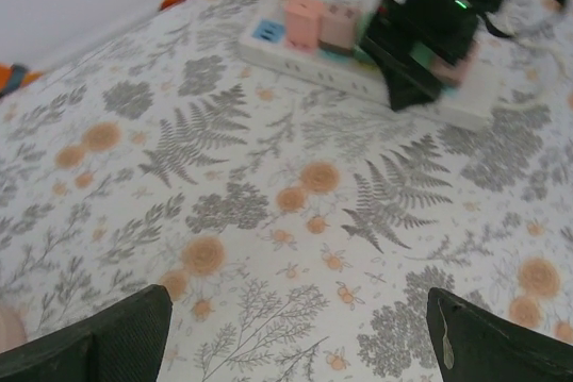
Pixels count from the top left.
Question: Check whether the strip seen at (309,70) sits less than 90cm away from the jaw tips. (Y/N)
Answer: Y

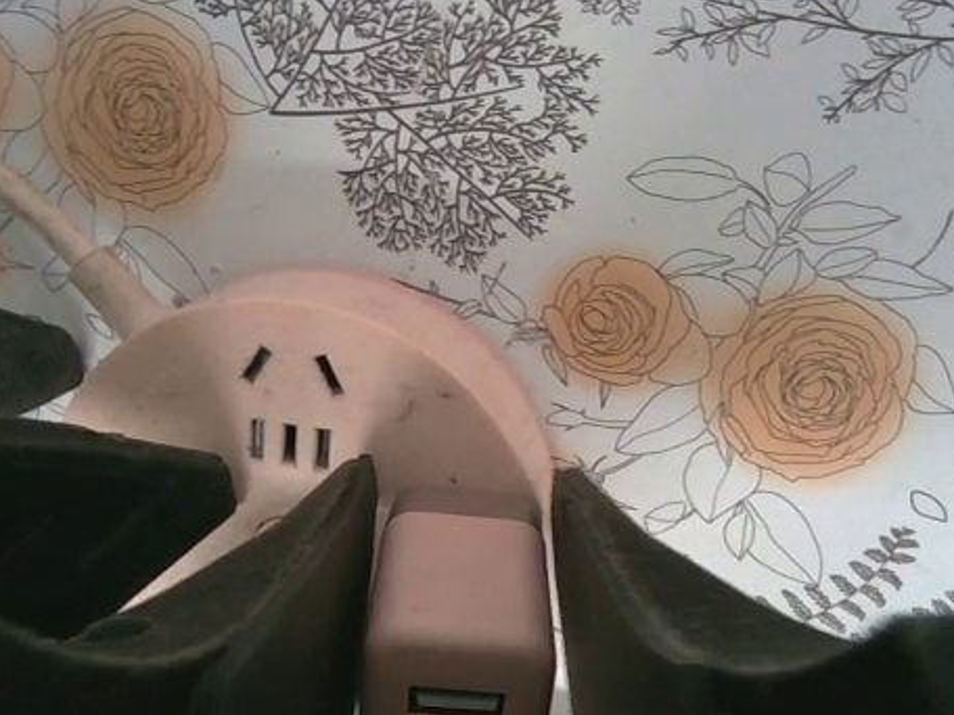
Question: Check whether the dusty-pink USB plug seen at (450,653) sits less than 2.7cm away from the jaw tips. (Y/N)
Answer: N

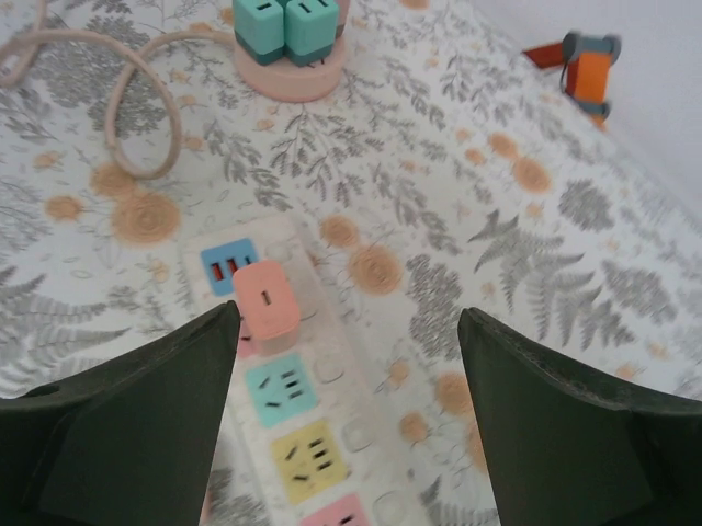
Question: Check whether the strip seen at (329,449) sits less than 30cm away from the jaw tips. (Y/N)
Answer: Y

